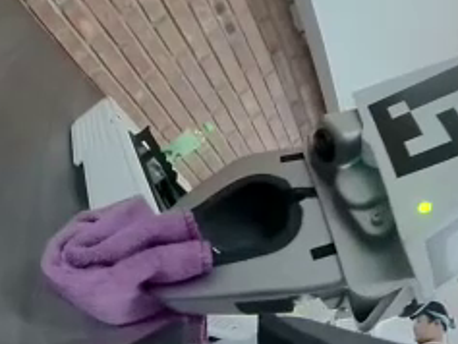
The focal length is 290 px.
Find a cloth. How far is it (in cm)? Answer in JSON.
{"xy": [116, 265], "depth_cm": 13.1}
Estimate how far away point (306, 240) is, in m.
0.136
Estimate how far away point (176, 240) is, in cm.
14.1
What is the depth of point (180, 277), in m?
0.135
